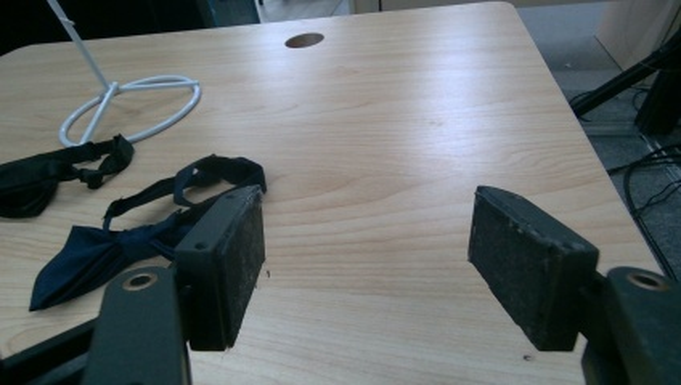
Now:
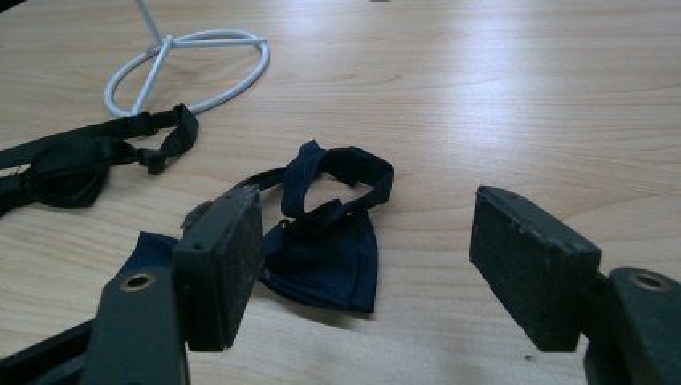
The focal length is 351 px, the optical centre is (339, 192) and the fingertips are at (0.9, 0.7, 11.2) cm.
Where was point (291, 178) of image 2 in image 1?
[177, 184]
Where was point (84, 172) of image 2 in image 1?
[33, 188]
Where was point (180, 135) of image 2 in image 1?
[116, 158]
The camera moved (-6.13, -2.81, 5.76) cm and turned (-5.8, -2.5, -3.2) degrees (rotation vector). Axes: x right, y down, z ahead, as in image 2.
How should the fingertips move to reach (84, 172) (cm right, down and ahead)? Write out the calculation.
Match in image 1: (33, 188)
Lens distortion: small
Without the rotation = (33, 188) rotated by (5.8, 2.5, 3.2) degrees = (58, 137)
Shift in y = 137 - 172 = -35 px
Pixels from centre = 137 - 192 = -55 px
Depth = (focal length * move down - pixels from centre * move ahead) / shift = (351 * (-2.81) - (-55) * 5.76) / (-35) = (-986.31 - (-316.8)) / (-35) = -669.51 / (-35) = 19.1 cm
Right of the camera: about -14.1 cm
Down from the camera: about -1.1 cm
Offset = (right, down, depth) - fingertips = (-14.1, -1.1, 19.1) - (0.9, 0.7, 11.2) = (-15.0, -1.8, 7.9) cm
Between the fingers? no
